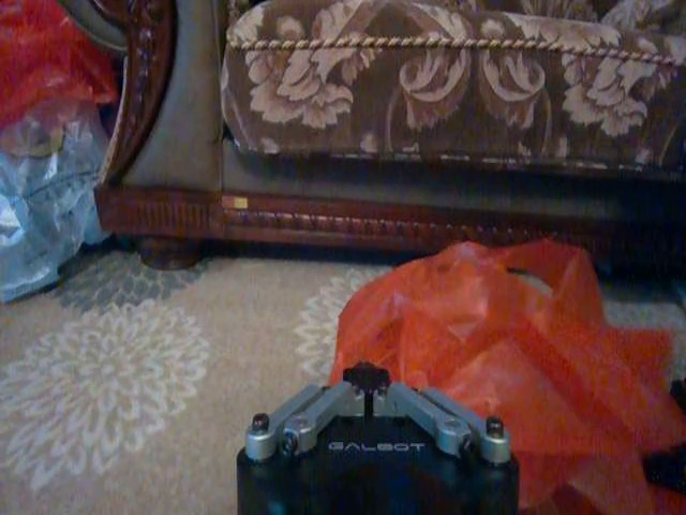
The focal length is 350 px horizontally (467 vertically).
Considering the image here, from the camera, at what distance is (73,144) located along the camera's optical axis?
0.761 meters

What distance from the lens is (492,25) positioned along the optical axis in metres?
0.666

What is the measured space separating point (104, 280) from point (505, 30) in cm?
93.9

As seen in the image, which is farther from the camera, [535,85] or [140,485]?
[535,85]

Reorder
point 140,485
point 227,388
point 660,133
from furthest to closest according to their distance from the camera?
point 660,133, point 227,388, point 140,485

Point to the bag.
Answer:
(503, 334)

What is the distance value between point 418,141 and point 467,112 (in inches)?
4.02

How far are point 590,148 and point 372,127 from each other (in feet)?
1.460

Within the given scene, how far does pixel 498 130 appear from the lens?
683mm

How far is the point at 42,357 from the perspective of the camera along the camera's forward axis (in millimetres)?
613

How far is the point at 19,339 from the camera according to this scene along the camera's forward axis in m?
0.638

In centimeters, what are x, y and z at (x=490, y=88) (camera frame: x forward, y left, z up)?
(66.6, -27.2, 24.7)

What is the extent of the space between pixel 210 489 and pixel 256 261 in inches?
19.36

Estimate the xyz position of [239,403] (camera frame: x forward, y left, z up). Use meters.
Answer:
(0.585, 0.182, -0.179)

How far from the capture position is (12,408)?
53.6 cm

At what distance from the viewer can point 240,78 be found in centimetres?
63.2

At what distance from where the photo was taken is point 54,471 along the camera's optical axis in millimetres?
475
